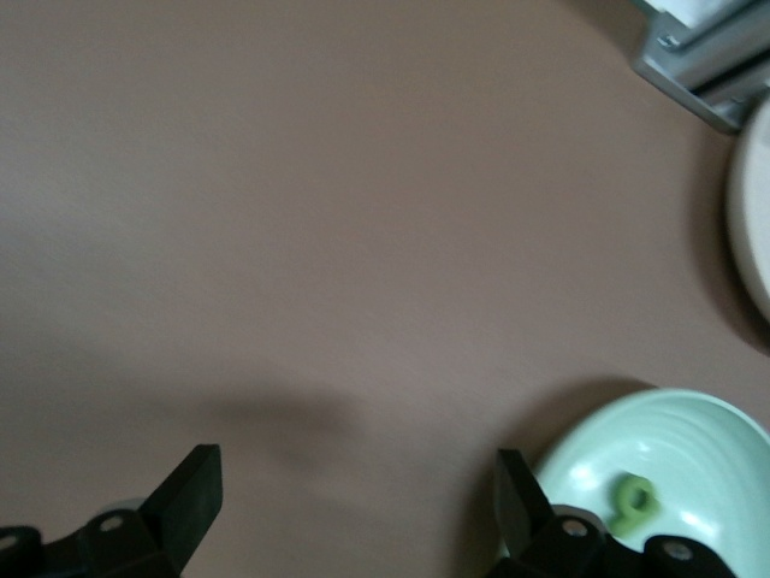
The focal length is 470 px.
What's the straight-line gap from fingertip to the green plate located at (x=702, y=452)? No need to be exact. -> ~208 mm
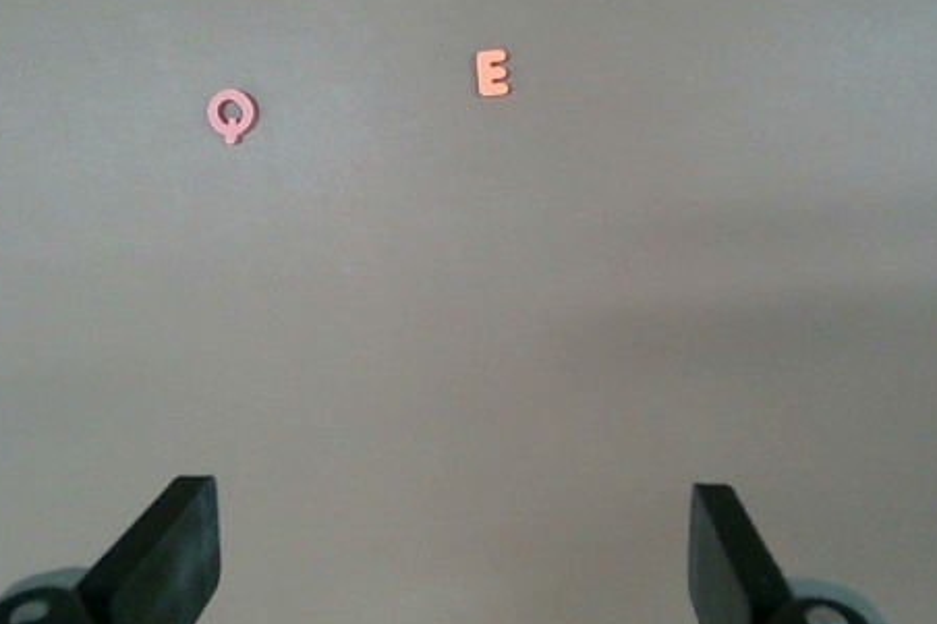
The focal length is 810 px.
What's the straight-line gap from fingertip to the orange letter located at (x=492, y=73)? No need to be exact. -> ~444 mm
